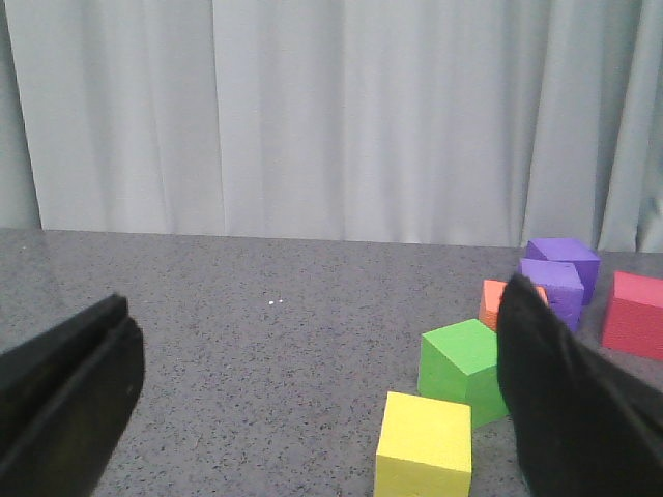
Q: Guess how far point (410, 156) is from the lens. Roughly is fine. Say it as you would aloud.
A: Seventy-two centimetres.
Q: camera to point (365, 39) distance pls
Roughly is fine. Say it as you would aloud.
A: Sixty-seven centimetres.
Q: Give the 3D distance separating point (133, 291) and point (627, 135). Roughly is fine. Say it as you would aloud.
A: Sixty-seven centimetres.
Q: Distance of point (163, 80) from the lens? Roughly is fine. Say it as you would aloud.
A: Seventy centimetres.
Q: Less than 30 centimetres between the lens and point (223, 47)? True or false?
A: False.
Q: Depth of point (251, 53) from the viewer? Roughly is fine. Say it as you would aloud.
A: Sixty-eight centimetres.
Q: What is the true 3D distance from point (223, 47) to point (410, 156)? Roughly is fine. Say it as you would aloud.
A: Twenty-nine centimetres.
Q: How far is point (133, 291) from me, looking through this camera? Roughly is fine. Say it as you would aloud.
A: Sixty-four centimetres.
